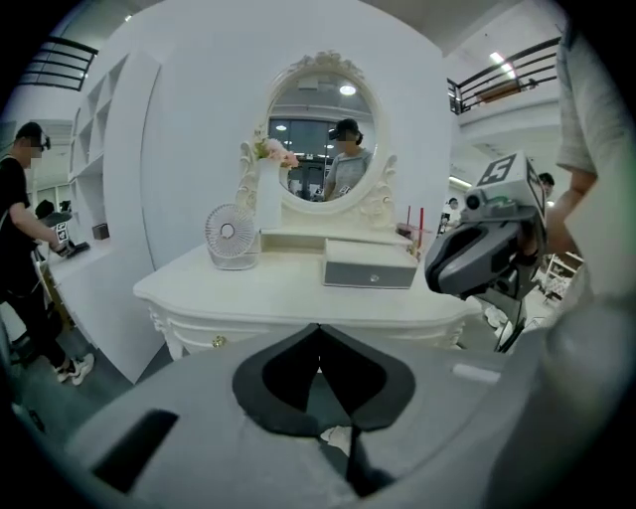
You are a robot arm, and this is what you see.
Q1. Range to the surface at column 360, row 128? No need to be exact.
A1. 0.54 meters

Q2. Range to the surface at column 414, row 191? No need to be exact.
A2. 0.59 meters

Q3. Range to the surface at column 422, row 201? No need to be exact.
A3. 0.61 meters

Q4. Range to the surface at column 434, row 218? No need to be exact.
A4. 0.64 meters

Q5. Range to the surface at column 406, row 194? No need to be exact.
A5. 0.59 meters

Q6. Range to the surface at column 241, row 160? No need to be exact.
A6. 0.50 meters

